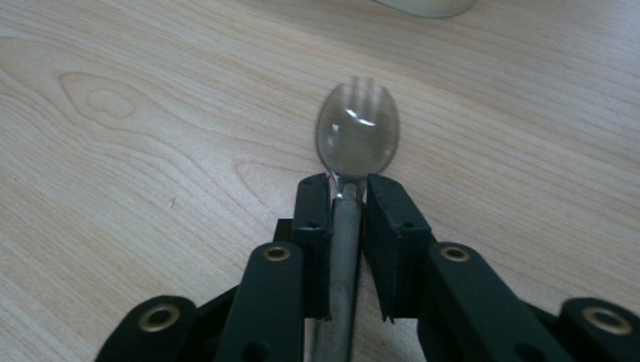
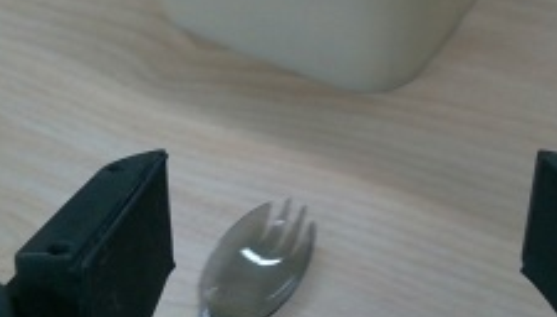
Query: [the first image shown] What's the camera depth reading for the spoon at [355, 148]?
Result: 0.110 m
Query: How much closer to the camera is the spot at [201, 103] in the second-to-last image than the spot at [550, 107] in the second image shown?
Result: 0.065 m
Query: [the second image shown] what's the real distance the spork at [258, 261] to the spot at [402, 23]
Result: 0.102 m
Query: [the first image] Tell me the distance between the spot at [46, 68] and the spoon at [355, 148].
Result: 0.155 m
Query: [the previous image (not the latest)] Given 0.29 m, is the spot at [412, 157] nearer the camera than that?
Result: yes
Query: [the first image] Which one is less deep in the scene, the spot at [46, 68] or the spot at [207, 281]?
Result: the spot at [207, 281]
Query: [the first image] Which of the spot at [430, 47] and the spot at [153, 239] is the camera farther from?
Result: the spot at [430, 47]
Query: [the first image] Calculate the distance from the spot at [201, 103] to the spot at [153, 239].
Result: 0.061 m
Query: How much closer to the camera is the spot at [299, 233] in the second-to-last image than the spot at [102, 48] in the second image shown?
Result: 0.195 m
